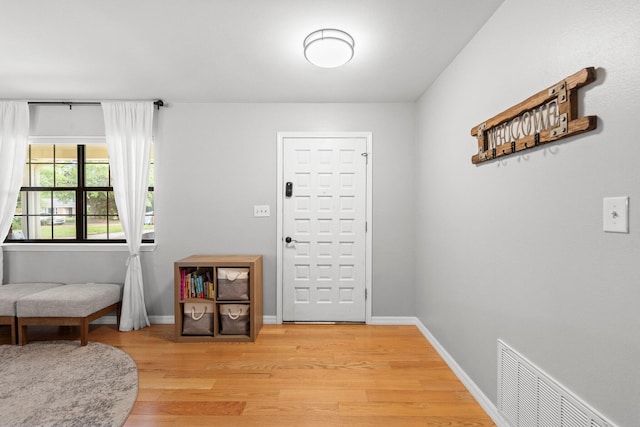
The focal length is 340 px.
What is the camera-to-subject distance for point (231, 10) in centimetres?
204

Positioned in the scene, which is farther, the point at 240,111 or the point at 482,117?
the point at 240,111

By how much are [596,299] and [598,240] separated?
225 millimetres

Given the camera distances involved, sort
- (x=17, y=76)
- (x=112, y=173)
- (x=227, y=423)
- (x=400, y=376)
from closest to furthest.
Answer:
1. (x=227, y=423)
2. (x=400, y=376)
3. (x=17, y=76)
4. (x=112, y=173)

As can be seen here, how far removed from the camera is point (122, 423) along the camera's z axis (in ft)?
6.55

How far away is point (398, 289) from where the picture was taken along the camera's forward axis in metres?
3.81

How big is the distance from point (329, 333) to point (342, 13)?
2.87m

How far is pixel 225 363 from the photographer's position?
282 cm

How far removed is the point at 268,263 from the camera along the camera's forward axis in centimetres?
380

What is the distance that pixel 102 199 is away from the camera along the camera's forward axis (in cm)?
388

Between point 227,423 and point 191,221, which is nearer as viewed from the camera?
point 227,423

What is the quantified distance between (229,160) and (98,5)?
192 cm

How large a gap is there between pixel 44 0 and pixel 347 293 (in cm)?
343

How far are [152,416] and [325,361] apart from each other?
52.1 inches

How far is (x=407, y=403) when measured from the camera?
87.7 inches

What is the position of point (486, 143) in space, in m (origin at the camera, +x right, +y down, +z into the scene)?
(1.06, -0.44, 2.13)

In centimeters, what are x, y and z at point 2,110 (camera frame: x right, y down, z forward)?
(-343, -111, 364)

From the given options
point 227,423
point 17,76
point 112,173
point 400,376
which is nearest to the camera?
point 227,423

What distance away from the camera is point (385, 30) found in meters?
2.28

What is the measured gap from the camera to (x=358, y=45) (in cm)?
248

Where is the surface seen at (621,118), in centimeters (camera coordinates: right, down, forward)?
(105, -33, 118)

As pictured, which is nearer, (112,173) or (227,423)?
(227,423)

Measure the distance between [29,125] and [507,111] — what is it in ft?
15.3
